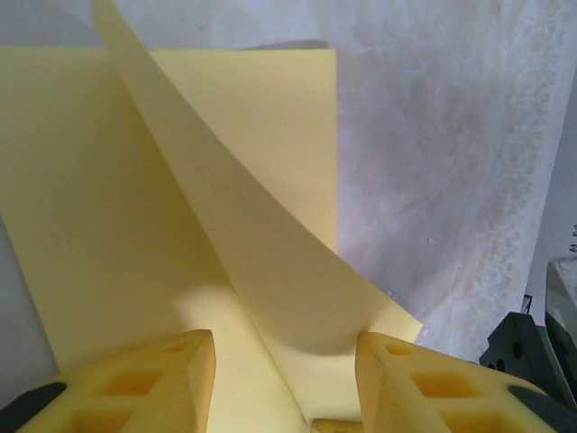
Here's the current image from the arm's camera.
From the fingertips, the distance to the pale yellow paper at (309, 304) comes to 1.4 centimeters.
